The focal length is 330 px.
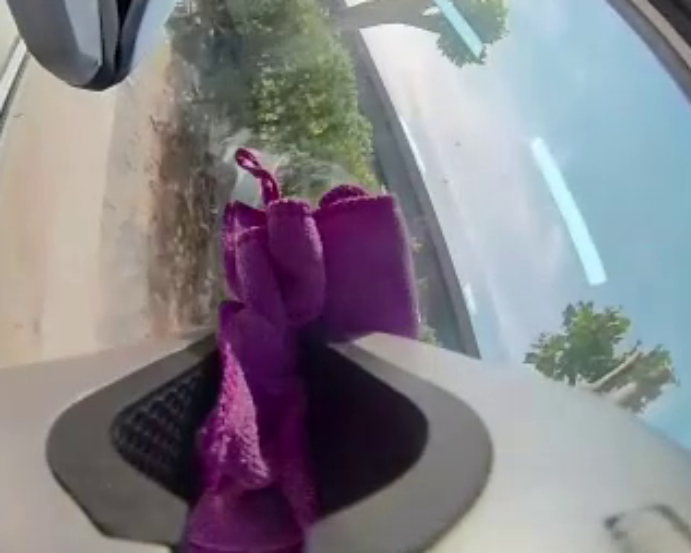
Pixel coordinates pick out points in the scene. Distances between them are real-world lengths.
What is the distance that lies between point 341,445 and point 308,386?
0.069ft

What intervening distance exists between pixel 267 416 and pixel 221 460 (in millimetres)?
19

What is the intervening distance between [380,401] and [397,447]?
12mm

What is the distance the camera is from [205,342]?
0.10 m

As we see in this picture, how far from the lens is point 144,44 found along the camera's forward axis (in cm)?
7.6

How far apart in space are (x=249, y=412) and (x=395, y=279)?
6.1 centimetres

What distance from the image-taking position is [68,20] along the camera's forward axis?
0.05 meters

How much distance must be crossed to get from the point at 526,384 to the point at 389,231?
0.202 ft

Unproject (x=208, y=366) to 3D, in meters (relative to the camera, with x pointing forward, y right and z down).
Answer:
(0.091, -0.037, 0.027)

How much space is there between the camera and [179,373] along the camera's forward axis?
0.257 feet

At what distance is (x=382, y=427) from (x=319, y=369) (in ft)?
0.09

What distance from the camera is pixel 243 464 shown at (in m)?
0.08

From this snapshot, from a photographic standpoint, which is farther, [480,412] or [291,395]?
[291,395]

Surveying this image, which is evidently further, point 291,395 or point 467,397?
point 291,395

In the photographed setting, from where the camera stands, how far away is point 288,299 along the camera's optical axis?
10.9 centimetres

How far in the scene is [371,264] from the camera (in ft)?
0.38

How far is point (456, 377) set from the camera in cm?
8.4

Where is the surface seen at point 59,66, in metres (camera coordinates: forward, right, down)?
(0.063, -0.086, -0.058)

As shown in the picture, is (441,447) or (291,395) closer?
(441,447)

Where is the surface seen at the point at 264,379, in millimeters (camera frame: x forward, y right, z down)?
(101, -23, 32)

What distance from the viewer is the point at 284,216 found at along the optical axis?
10.3 cm
